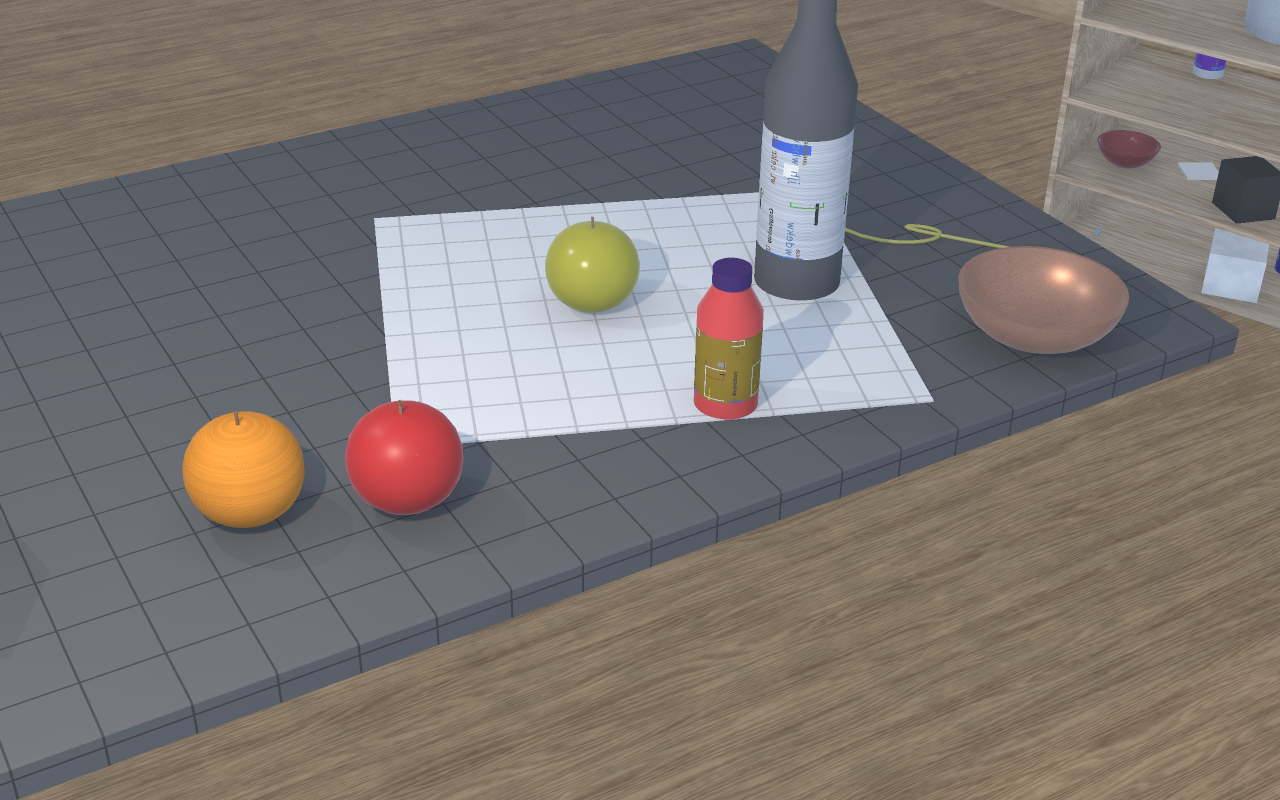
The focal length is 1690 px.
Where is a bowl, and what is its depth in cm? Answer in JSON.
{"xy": [1042, 298], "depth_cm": 145.6}
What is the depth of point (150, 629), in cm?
110.1
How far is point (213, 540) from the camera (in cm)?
117.9
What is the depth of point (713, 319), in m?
1.266
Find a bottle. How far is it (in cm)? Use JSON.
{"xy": [728, 343], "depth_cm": 127.1}
